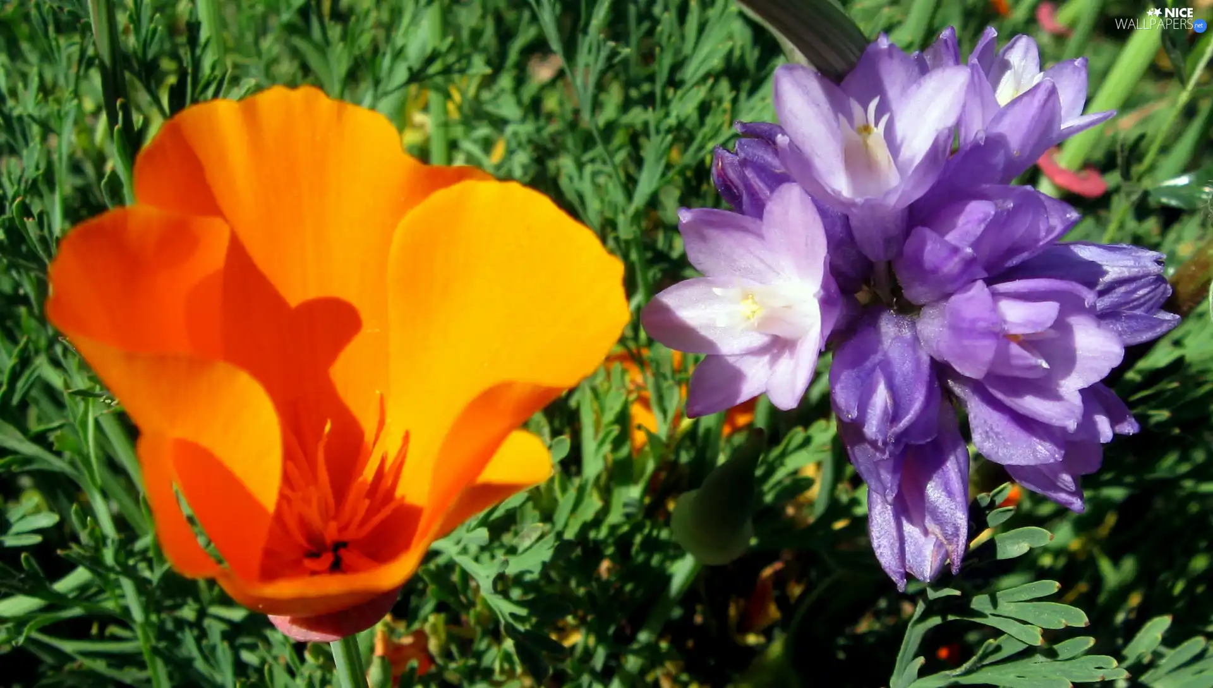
the pale lavender floret at column 750, row 304 z distance from camera: 129 mm
camera range to the purple flower cluster: 127 mm
viewer distance to pixel column 771, row 358: 131 mm
farther from camera (pixel column 1140, row 388 vs pixel column 271, row 263): Pixel column 1140, row 388
range the pale lavender floret at column 750, row 304 to the green seed pod at column 721, row 507: 21 mm
range to the green seed pod: 138 mm
depth at the orange poppy petal at column 472, row 357: 134 mm
